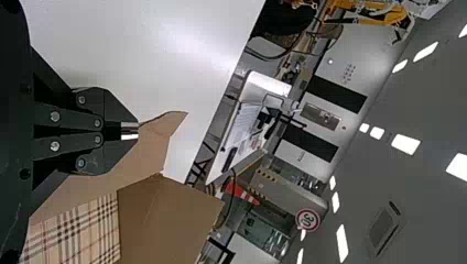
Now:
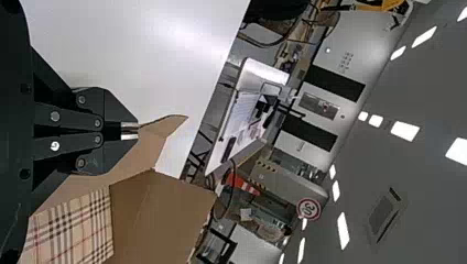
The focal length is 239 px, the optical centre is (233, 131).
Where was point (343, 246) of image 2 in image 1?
[341, 259]
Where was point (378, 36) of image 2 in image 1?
[380, 50]
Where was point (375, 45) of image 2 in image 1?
[377, 58]
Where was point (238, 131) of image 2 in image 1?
[240, 141]
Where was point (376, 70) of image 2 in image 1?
[378, 83]
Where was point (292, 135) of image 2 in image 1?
[293, 145]
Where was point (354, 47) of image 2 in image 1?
[356, 60]
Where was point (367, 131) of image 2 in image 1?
[368, 143]
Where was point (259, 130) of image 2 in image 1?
[260, 141]
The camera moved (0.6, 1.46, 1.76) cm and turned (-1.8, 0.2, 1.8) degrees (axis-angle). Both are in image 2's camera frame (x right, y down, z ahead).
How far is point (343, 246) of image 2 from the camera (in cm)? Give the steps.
Match in image 1: (341, 259)
Lens distortion: small
Corrected for the turn = (341, 259) rotated by (1.8, -0.2, -1.8) degrees = (342, 246)
Parallax in x = 342 - 343 = -1 px, too small to triangulate
Depth ≈ 466.0 cm
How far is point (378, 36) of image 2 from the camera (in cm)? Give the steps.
Match in image 1: (380, 50)
Lens distortion: small
Corrected for the turn = (380, 50) rotated by (1.8, -0.2, -1.8) degrees = (378, 37)
Parallax in y = 37 - 36 = 1 px, too small to triangulate
Depth ≈ 904.7 cm
